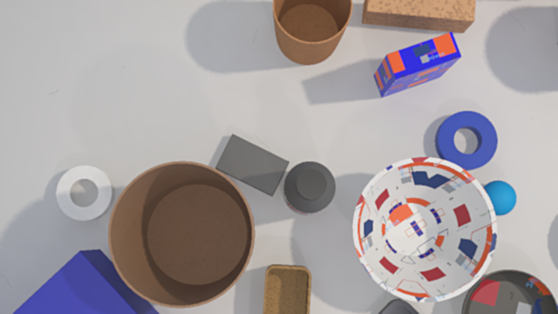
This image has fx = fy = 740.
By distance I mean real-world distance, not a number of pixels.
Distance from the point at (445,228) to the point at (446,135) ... 105 mm
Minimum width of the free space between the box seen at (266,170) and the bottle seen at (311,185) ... 5 mm
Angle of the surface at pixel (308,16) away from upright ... 90°
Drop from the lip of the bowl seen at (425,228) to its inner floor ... 74 mm
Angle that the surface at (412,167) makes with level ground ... 64°
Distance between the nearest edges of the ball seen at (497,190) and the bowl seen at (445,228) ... 28 mm
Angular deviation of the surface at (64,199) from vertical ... 90°
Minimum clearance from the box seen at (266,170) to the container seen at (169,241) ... 15 mm
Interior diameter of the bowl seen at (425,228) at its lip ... 140 mm
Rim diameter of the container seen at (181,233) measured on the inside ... 132 mm
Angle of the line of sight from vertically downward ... 6°
